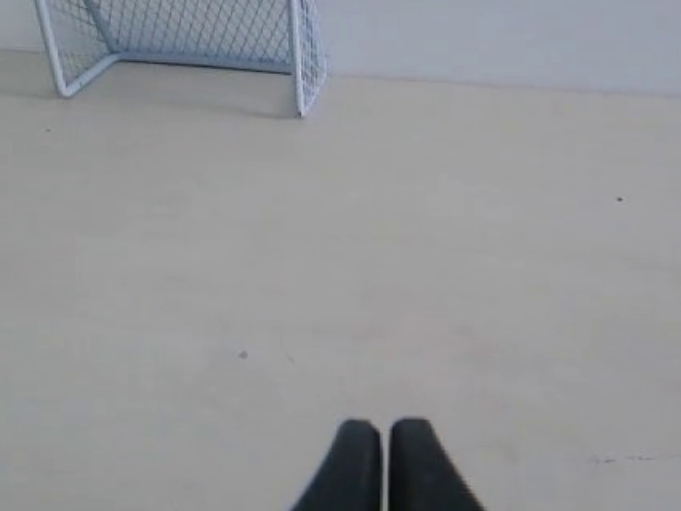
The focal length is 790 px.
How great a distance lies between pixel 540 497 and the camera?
318mm

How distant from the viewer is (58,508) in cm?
32.8

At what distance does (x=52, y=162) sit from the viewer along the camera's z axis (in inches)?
22.28

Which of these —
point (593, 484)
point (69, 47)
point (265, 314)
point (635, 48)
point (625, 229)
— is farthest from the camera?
point (69, 47)

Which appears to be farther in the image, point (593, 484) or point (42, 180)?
point (42, 180)

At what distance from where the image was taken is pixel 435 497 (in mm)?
90

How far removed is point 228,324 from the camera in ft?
1.36

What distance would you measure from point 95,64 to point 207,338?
375 mm

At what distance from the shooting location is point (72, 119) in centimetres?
62.0

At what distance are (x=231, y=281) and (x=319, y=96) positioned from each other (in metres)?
0.25

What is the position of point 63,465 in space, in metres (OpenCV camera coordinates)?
(-0.117, 0.089, 0.346)

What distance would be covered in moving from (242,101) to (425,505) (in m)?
0.58

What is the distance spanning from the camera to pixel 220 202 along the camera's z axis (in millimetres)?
515

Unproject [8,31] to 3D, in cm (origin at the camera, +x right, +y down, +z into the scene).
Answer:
(-29.4, -20.0, 73.4)

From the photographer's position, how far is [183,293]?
0.44 m

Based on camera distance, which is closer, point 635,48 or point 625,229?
point 625,229

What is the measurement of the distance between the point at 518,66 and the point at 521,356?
0.33 meters

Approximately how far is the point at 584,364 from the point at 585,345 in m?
0.01

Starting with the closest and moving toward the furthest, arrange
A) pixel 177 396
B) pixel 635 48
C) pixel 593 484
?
pixel 593 484 → pixel 177 396 → pixel 635 48

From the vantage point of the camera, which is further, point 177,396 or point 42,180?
point 42,180

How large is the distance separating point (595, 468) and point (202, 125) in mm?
397

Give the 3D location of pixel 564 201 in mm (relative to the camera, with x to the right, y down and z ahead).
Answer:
(145, -35, 504)

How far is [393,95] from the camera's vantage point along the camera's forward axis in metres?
0.65
